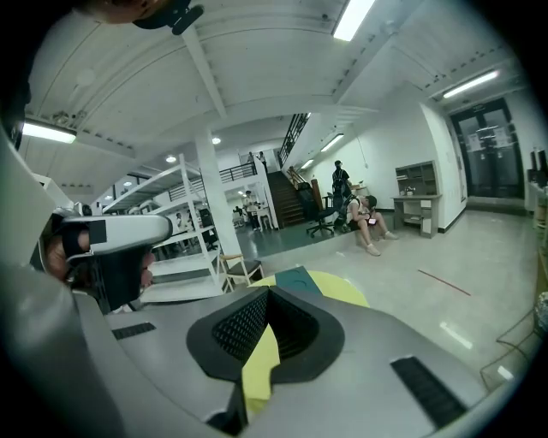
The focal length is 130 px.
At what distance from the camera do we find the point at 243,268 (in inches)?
50.99

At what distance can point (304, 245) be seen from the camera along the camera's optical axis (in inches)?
80.76

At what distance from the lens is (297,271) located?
0.57 m

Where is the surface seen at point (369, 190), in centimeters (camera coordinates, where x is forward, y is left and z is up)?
(287.0, -250.0, 79.5)

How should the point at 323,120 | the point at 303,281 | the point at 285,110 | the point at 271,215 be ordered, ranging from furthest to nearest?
the point at 271,215 → the point at 323,120 → the point at 285,110 → the point at 303,281

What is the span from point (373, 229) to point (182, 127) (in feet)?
11.83

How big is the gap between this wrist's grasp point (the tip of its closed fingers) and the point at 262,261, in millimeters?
1941

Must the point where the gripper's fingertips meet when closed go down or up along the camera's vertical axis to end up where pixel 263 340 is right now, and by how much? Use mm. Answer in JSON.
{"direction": "down", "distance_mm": 325}

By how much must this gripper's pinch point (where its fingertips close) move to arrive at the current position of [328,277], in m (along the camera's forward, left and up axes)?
(0.438, -0.261, -0.210)

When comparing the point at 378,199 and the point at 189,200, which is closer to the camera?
the point at 189,200

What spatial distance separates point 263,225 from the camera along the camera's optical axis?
412.4 centimetres

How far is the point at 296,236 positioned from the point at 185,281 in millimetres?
2209

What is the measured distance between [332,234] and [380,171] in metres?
1.99

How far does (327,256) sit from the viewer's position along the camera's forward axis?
2.00 metres

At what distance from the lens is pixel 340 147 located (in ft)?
11.22

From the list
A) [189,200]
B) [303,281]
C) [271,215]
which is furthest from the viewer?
[271,215]

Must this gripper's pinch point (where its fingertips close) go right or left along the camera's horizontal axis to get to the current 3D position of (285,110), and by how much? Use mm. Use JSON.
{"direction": "right", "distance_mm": 198}

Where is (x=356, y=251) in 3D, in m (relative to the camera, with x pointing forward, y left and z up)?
(1.856, -1.347, -0.490)

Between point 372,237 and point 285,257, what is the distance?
1.63m

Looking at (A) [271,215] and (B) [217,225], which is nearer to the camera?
(B) [217,225]

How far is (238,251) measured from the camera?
1.89 m

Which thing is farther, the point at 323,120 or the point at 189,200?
the point at 323,120

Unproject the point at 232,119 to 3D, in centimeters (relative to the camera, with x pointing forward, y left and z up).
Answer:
(160.3, 61.3, 152.8)

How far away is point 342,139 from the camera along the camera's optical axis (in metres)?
3.23

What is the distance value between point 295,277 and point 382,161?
328.2 centimetres

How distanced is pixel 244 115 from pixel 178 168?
1.25m

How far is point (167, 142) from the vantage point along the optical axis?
1507 millimetres
